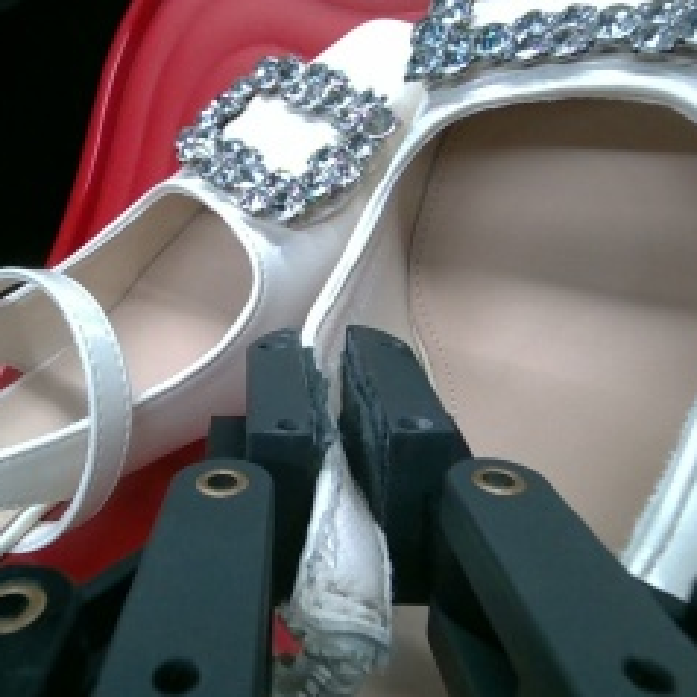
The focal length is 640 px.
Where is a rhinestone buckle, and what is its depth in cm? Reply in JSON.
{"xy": [282, 194], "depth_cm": 14.3}
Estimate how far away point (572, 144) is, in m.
0.128
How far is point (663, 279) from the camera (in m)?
0.117
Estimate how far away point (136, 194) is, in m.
0.249
